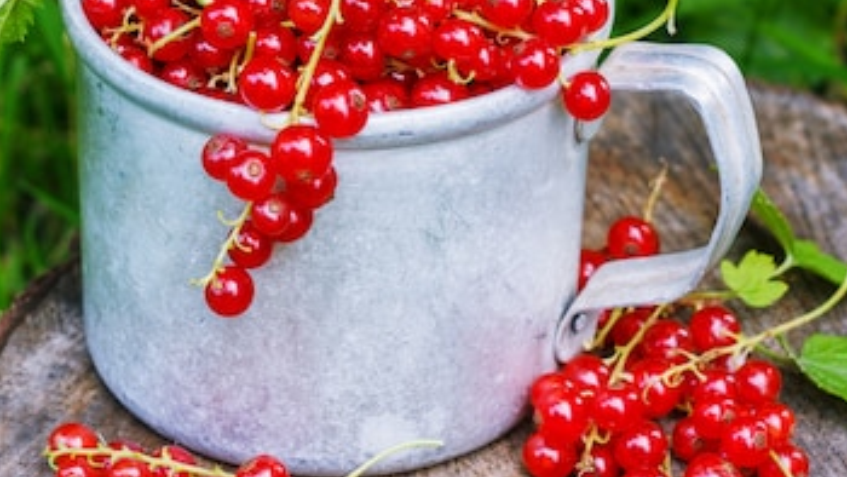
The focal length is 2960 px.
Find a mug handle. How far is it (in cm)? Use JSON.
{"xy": [729, 161], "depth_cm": 53.5}
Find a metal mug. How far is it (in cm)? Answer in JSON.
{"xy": [371, 260], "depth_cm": 51.7}
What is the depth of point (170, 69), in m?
0.519
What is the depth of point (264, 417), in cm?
53.6
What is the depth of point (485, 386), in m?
0.546
